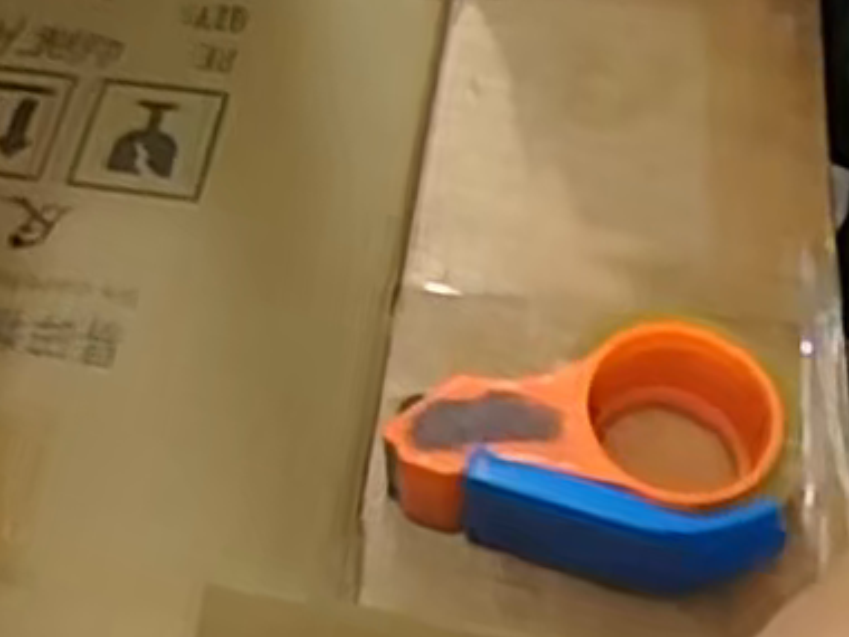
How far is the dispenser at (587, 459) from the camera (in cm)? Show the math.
Edges: (383, 449), (785, 449)
True size ~ 16.2 cm
Apparent size = 785 - 383 = 402 px
Focal length ~ 1550 px
Distance from the camera = focal length * true size / apparent size = 1550 * 16.2 / 402 = 62.5 cm
